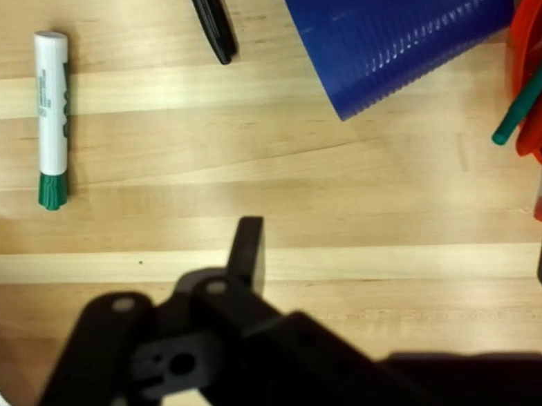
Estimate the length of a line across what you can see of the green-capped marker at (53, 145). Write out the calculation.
Physical size ≈ 11.8 cm
Edges: (50, 31), (56, 209)
Size in pixels = √((56 - 50)² + (209 - 31)²) = 178 px
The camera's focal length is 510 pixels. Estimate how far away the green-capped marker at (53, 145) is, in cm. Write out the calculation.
Depth = focal length · physical size / size in pixels = 510 · 11.8 / 178 = 33.8 cm
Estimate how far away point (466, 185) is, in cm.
32.5
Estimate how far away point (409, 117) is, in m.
0.313
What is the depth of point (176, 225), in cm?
35.7
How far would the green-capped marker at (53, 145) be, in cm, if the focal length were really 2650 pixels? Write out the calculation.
Depth = focal length · physical size / size in pixels = 2650 · 11.8 / 178 = 175.7 cm
